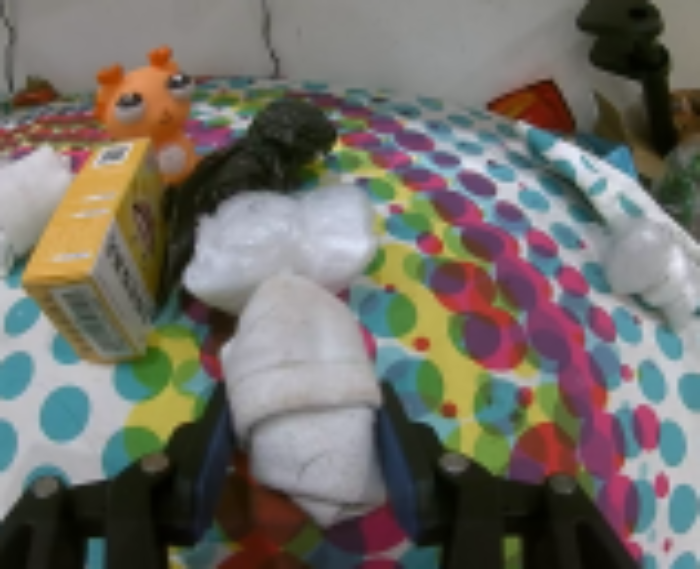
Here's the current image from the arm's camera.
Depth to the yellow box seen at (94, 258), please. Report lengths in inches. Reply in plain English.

Somewhere near 3.7 inches.

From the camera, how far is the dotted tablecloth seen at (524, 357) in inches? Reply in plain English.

Roughly 5.8 inches from the viewpoint.

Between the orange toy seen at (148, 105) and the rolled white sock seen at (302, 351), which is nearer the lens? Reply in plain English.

That would be the rolled white sock.

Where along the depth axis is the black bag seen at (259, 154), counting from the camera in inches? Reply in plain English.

Roughly 6.4 inches from the viewpoint.

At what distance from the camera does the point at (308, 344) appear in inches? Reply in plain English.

Depth: 4.0 inches.

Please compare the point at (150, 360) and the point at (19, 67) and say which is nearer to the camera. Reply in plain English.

It's the point at (150, 360).

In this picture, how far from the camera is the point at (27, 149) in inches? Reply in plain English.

8.9 inches or so.

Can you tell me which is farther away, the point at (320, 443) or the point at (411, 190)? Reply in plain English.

The point at (411, 190) is the more distant one.

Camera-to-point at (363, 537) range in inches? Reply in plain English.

Its depth is about 3.9 inches.

